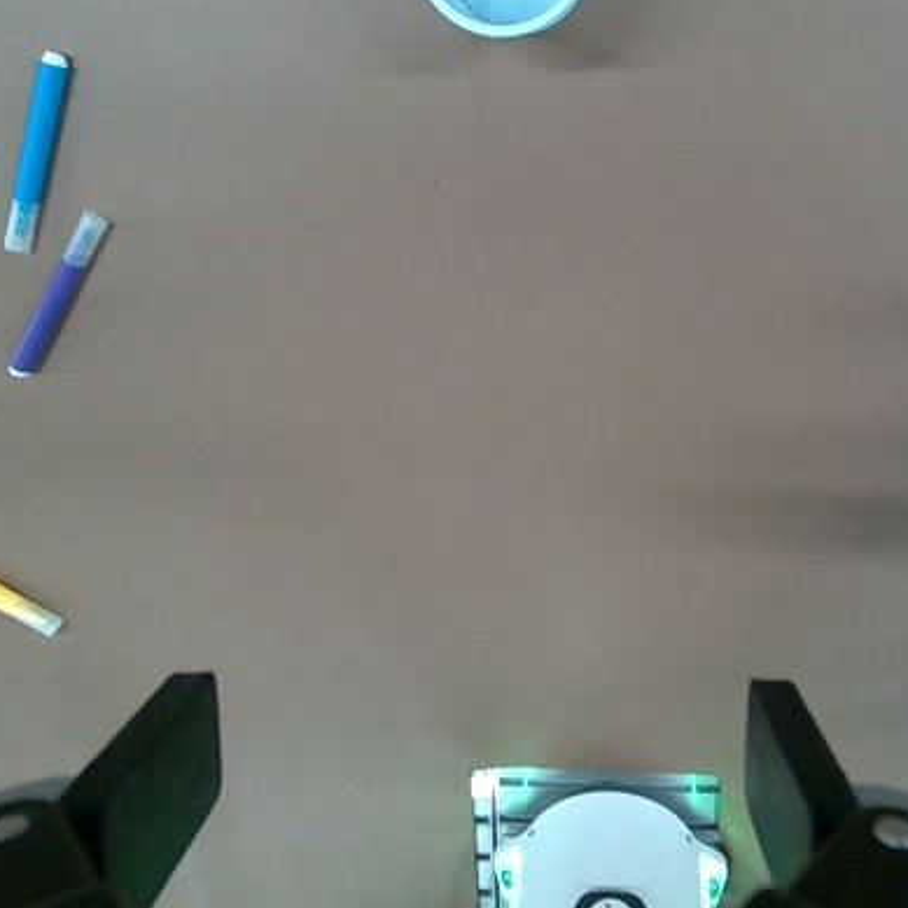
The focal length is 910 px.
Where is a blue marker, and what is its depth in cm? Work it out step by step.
Pixel: (45, 108)
Edges: (15, 250), (58, 51)
Span in the image = sqrt((58 - 15)^2 + (250 - 51)^2) = 204 px
Physical span ≈ 13.5 cm
Distance = focal length * physical span / span in the image = 910 * 13.5 / 204 = 60.2 cm
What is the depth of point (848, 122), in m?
0.55
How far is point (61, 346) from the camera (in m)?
0.62
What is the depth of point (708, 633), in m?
0.67
